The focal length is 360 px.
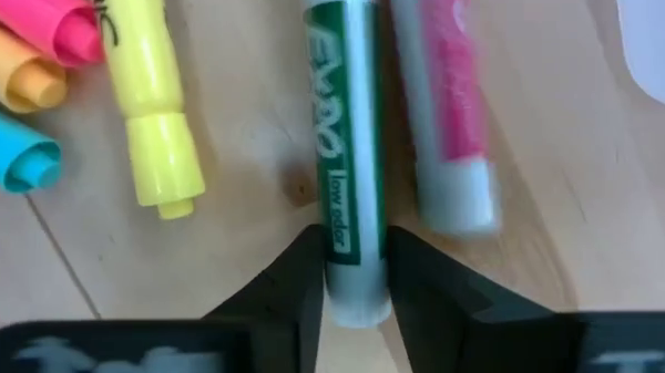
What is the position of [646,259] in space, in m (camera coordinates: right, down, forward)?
(0.087, 0.020, 0.100)

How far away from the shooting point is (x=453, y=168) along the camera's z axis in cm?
8.2

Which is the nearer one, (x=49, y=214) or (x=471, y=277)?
(x=471, y=277)

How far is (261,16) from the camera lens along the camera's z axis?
0.313 ft

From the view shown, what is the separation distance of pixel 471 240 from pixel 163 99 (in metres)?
0.09

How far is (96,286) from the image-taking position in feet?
0.37

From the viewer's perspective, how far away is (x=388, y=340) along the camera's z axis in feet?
0.36

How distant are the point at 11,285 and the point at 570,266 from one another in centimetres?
17.3

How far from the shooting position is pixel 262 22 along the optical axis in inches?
3.77

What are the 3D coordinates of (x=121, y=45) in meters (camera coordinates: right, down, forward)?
(-0.050, -0.033, 0.084)

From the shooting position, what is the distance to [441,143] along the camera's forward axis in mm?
81

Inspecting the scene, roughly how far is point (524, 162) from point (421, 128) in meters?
0.04

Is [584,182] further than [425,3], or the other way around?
[584,182]

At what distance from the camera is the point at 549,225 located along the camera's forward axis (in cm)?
10.0

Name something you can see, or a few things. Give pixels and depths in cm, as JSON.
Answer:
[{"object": "pink marker", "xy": [446, 107], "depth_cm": 7.9}, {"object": "green marker", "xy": [344, 152], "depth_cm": 8.2}]

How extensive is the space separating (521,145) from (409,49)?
4.3cm

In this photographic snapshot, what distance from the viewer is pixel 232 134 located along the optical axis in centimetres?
10.2

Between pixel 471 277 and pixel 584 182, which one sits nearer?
pixel 471 277
